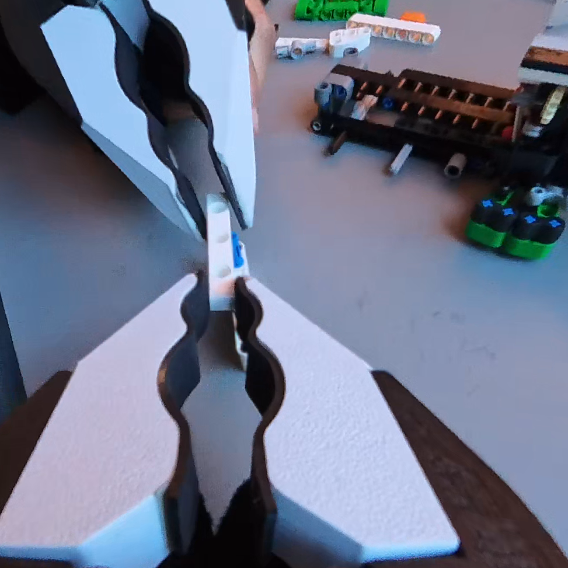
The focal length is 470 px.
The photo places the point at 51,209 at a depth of 0.247 meters.
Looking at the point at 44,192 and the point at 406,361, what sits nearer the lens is the point at 406,361.
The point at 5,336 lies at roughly 0.359 meters from the camera.
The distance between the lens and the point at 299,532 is 0.066 meters.
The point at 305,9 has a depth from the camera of 0.325 meters.
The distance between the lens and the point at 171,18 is 0.168 meters.
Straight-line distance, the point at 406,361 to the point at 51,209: 0.197 meters.
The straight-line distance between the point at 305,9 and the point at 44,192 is 0.204 meters.
